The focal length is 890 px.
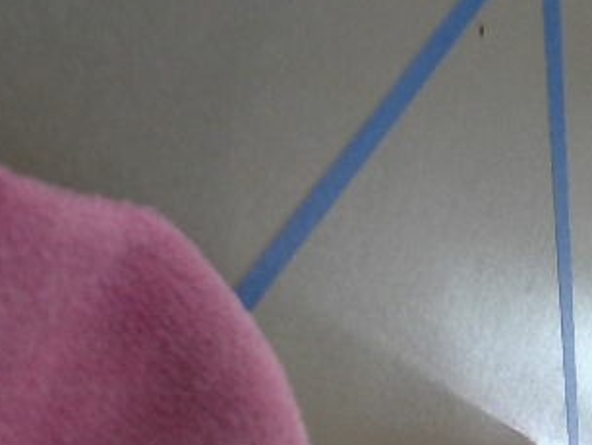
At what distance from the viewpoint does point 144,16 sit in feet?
0.490

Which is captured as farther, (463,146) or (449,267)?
(449,267)

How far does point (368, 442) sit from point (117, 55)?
0.175m

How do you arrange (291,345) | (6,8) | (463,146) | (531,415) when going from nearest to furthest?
1. (6,8)
2. (291,345)
3. (463,146)
4. (531,415)

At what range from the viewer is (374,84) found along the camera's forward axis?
0.216 m

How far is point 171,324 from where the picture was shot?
0.469 feet

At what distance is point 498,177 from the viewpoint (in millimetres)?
296

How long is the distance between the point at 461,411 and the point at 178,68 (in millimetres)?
222

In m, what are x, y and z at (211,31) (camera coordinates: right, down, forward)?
(-0.015, -0.035, 0.164)

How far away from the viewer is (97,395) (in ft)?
0.448

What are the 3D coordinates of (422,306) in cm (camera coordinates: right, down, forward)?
(3.8, 2.6, 28.2)

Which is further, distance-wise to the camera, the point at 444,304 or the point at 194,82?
the point at 444,304

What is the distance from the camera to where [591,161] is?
365 mm

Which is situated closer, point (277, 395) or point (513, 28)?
point (277, 395)

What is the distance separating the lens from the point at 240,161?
0.184m

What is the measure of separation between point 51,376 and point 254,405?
32 mm

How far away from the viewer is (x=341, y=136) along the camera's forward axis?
212 mm

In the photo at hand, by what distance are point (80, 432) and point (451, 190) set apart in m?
0.163

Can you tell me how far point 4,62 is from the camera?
0.129 m

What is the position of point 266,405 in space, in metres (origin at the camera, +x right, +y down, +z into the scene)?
(-0.005, 0.029, 0.141)

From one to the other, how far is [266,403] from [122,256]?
33 mm

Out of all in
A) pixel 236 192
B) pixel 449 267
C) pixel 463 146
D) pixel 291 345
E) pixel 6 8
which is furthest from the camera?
pixel 449 267

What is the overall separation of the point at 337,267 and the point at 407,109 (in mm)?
44
